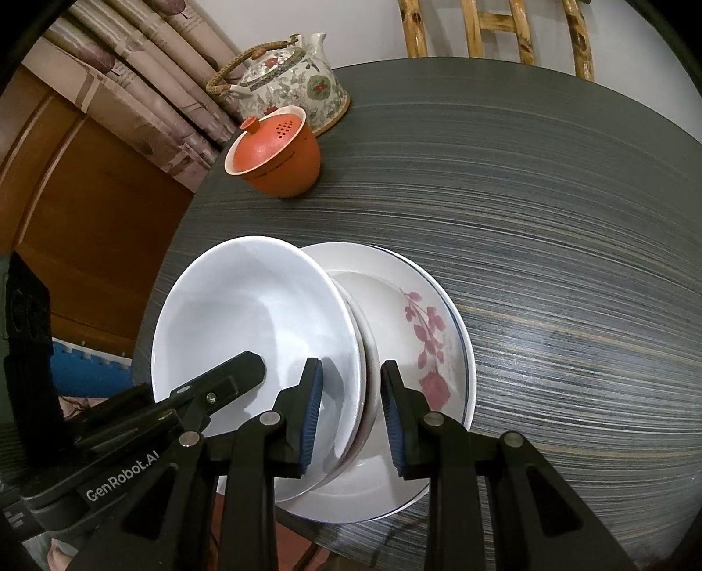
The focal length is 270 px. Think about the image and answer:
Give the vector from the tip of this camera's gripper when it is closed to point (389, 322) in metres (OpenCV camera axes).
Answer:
(0.019, -0.023, 0.021)

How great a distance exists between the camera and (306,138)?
0.193 m

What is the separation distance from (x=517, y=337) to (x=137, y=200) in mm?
947

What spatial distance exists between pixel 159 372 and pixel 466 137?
28.7cm

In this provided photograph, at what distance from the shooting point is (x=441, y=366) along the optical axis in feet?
0.428

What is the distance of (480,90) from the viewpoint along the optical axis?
0.216m

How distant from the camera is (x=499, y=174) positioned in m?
0.181

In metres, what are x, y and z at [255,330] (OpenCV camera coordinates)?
(-0.051, 0.017, 0.136)

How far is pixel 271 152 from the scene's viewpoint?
7.28 inches

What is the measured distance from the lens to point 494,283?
161mm

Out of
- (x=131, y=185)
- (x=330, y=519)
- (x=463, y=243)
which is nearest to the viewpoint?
(x=330, y=519)

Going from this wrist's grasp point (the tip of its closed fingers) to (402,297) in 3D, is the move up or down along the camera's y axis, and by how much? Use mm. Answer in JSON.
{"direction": "up", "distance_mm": 37}

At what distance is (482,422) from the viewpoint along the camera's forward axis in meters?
0.139

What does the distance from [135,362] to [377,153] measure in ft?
1.307

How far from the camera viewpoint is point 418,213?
19.6 cm

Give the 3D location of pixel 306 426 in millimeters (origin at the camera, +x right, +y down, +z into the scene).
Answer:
(-14, 40, 77)

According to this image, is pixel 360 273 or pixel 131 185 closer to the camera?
pixel 360 273

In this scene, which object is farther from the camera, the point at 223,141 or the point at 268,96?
the point at 223,141

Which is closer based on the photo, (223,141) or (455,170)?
(455,170)

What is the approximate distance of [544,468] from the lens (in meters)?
0.050

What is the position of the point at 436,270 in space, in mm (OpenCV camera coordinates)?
(56, -18, 178)

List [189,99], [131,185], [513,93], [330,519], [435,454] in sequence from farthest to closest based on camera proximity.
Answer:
[131,185], [189,99], [513,93], [330,519], [435,454]

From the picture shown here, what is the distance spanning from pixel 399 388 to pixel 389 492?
7.3 cm

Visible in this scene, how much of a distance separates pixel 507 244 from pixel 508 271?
0.020 meters

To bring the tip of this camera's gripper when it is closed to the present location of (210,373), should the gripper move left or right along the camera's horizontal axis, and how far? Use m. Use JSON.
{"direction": "left", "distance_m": 0.071}

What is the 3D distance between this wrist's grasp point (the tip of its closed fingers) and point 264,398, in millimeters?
53

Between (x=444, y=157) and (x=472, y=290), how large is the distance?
12.3 centimetres
